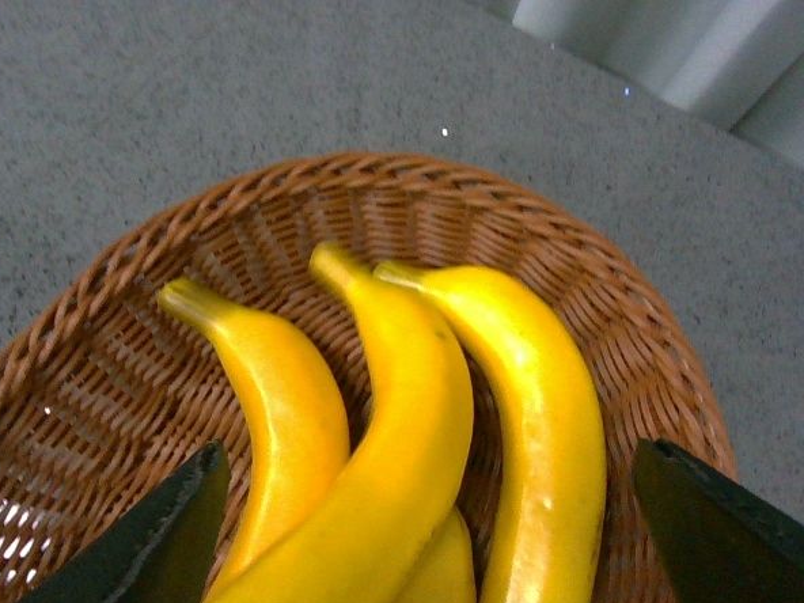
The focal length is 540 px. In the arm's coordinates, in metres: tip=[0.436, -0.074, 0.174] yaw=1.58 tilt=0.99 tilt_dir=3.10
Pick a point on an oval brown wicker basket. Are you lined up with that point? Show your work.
Oval brown wicker basket: pixel (107, 393)
Spot straight below the gripper: (371, 516)
Gap right in the image ≈ -0.106 m
Gap up in the image ≈ 0.049 m
Image right, in the arm's axes = (cos(yaw), sin(yaw)) = (cos(1.58), sin(1.58)) = (-0.009, 1.000)
Image up, in the arm's axes = (-sin(yaw), cos(yaw)) = (-1.000, -0.009)
Move = gap right × image right + gap up × image up = -0.106 × (-0.009, 1.000) + 0.049 × (-1.000, -0.009) = (-0.048, -0.106) m
Target = tip + move = (0.436, -0.074) + (-0.048, -0.106) = (0.388, -0.180) m
Distance to move = √((-0.048)² + (-0.106)²) = 0.116 m
Lined up (within 0.02 m)? 0.116 ≥ 0.02, so no
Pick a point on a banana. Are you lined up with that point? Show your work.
Banana: pixel (537, 590)
Spot straight below the gripper: (371, 516)
Gap right in the image ≈ 0.062 m
Gap up in the image ≈ -0.021 m
Image right, in the arm's axes = (cos(yaw), sin(yaw)) = (cos(1.58), sin(1.58)) = (-0.009, 1.000)
Image up, in the arm's axes = (-sin(yaw), cos(yaw)) = (-1.000, -0.009)
Move = gap right × image right + gap up × image up = 0.062 × (-0.009, 1.000) + (-0.021) × (-1.000, -0.009) = (0.020, 0.062) m
Target = tip + move = (0.436, -0.074) + (0.020, 0.062) = (0.456, -0.012) m
Distance to move = √(0.020² + 0.062²) = 0.065 m
Lined up (within 0.02 m)? 0.065 ≥ 0.02, so no
